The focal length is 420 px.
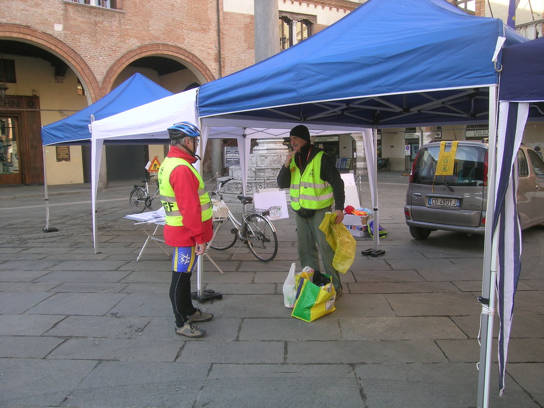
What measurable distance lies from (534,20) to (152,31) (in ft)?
56.5

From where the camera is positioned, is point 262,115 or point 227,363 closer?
point 227,363

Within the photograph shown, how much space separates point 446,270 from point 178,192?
3.73 metres

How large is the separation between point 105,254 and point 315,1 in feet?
64.9

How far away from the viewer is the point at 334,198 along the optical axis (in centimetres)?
401

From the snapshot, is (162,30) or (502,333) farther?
(162,30)

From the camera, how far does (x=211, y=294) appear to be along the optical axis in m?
4.43

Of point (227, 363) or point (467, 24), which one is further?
point (227, 363)

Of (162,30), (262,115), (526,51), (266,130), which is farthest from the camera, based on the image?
(162,30)

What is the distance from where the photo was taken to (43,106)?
18.4 metres

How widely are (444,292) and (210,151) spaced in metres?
21.6

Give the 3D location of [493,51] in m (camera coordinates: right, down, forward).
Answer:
(1.23, -0.85, 2.31)

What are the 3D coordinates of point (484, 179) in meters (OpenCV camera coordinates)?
(3.05, -0.35, 5.97)

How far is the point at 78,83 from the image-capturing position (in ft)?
63.6

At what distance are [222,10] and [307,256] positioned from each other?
17.8 meters

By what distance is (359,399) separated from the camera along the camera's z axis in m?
2.65

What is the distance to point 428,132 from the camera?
25453 millimetres

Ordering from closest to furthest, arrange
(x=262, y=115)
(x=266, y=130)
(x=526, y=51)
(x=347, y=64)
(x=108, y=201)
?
1. (x=526, y=51)
2. (x=347, y=64)
3. (x=262, y=115)
4. (x=266, y=130)
5. (x=108, y=201)

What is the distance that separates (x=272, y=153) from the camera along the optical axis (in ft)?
36.3

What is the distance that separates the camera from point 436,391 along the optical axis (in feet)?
8.89

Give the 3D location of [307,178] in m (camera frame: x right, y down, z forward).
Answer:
(0.35, -0.25, 4.12)

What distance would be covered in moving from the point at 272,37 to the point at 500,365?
8.66m

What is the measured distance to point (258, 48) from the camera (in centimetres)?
966
